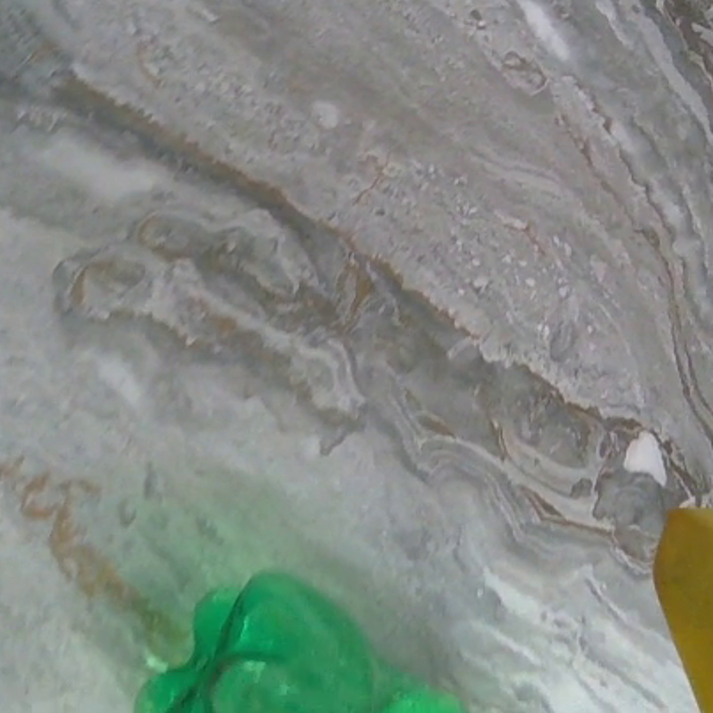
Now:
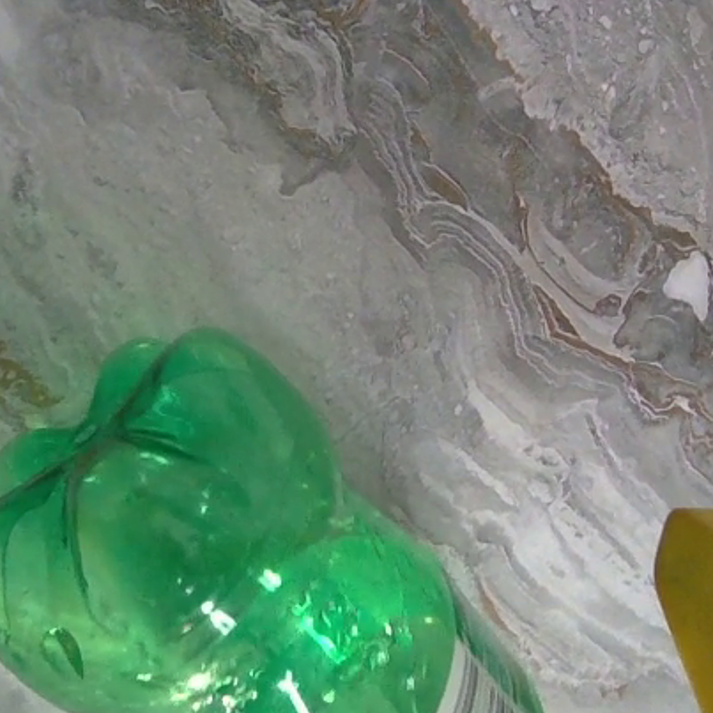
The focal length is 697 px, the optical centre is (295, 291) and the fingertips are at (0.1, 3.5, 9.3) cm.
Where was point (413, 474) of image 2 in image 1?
[454, 651]
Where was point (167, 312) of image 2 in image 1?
[254, 554]
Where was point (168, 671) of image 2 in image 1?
out of view
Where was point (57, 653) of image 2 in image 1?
out of view
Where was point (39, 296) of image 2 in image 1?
[169, 560]
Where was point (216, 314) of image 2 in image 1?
[288, 549]
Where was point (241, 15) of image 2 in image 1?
[276, 341]
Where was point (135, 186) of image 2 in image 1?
[222, 471]
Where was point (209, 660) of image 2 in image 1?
out of view
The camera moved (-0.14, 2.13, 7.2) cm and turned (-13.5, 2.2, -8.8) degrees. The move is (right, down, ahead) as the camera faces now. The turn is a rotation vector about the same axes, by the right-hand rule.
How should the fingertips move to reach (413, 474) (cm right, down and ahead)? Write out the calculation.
In image 1: (454, 651)
Lens distortion: small
Corrected for the turn = (454, 651) rotated by (13.5, -2.2, 8.8) degrees = (374, 477)
Shift in x = 374 − 413 = -39 px
Pixels from centre = 374 − 295 = 79 px
Depth = (focal length × move right − pixels from centre × move ahead) ÷ shift = (697 × (-0.14) − 79 × 7.2) ÷ (-39) = (-97.58 − 568.8) ÷ (-39) = -666.38 ÷ (-39) = 17.1 cm
Right of the camera = (x − centre x) × depth ÷ focal length = (413 − 295) × 17.1 ÷ 697 = 2.9 cm
Down from the camera = (y − centre y) × depth ÷ focal length = (474 − 291) × 17.1 ÷ 697 = 4.5 cm
From the fingertips = (right, down, depth) − fingertips = (2.9, 4.5, 17.1) − (0.1, 3.5, 9.3) = (2.8, 1.0, 7.8) cm
Would the fingertips close on that exact spot? no
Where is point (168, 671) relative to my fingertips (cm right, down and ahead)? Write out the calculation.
In image 1: out of view, so can't triangulate
Estimated depth ≈ 11.0 cm
Right of the camera = (x − centre x) × depth ÷ focal length = (168 − 295) × 11.0 ÷ 697 = -2.0 cm
Down from the camera = (y − centre y) × depth ÷ focal length = (671 − 291) × 11.0 ÷ 697 = 6.0 cm
From the fingertips = (right, down, depth) − fingertips = (-2.0, 6.0, 11.0) − (0.1, 3.5, 9.3) = (-2.1, 2.5, 1.7) cm
Would the fingertips close on that exact spot? no
